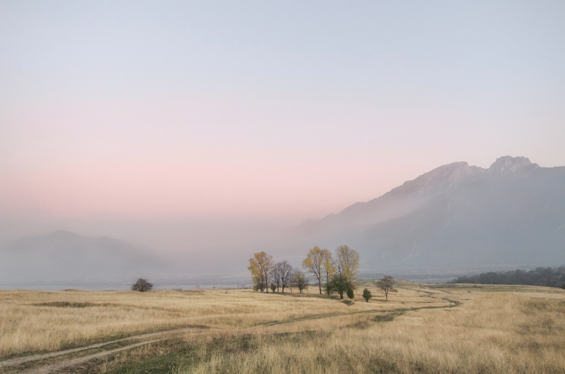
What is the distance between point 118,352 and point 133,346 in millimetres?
1712

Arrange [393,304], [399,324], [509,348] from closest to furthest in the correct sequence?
1. [509,348]
2. [399,324]
3. [393,304]

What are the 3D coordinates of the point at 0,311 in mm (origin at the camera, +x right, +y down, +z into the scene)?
(-25682, 11352, 24844)

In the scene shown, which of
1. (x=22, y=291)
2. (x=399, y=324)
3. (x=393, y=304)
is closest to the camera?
(x=399, y=324)

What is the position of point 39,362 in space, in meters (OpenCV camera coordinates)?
(-11.41, 8.28, 12.84)

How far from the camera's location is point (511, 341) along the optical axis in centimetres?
2130

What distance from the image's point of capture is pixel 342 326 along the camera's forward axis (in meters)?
26.3

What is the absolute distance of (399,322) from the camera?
101 ft

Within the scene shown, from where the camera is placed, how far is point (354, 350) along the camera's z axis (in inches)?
542

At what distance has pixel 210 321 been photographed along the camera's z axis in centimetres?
2789

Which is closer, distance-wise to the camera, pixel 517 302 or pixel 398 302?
pixel 517 302

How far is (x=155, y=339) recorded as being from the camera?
17.9m

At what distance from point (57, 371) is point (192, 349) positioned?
5.83m

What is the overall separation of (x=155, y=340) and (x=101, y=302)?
82.7 feet

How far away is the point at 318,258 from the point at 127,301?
163 feet

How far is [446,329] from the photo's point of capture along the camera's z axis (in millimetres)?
27781

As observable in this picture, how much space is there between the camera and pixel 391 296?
76438 mm

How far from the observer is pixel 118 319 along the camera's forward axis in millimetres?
26906

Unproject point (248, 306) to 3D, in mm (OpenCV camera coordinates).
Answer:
(-5161, 18151, 41281)

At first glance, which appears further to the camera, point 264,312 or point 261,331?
point 264,312

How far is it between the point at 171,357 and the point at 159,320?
600 inches

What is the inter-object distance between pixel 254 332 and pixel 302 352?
9.38m

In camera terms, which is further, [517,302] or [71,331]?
[517,302]
